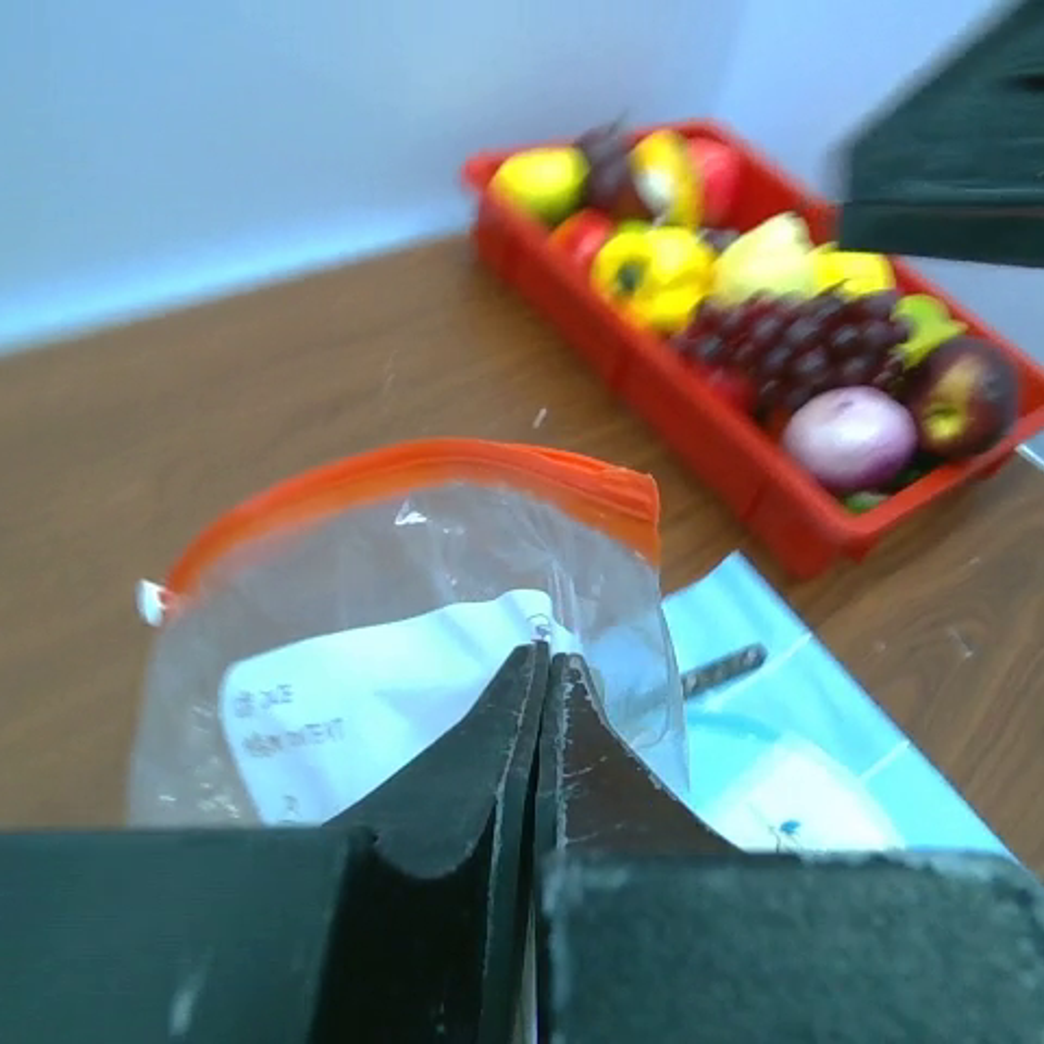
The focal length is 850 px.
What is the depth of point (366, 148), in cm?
65.6
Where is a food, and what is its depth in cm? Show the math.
Location: (851, 436)
Opposite edges: (813, 398), (893, 478)
Size in the image = √((893 − 813)² + (478 − 398)²) = 113 px
Physical size ≈ 7.0 cm
Distance from the camera = focal length × physical size / size in the image = 850 × 7.0 / 113 = 52.7 cm
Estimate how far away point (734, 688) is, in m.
0.499
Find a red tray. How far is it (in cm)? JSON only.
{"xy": [792, 516], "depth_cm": 53.8}
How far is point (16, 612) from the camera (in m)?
0.436
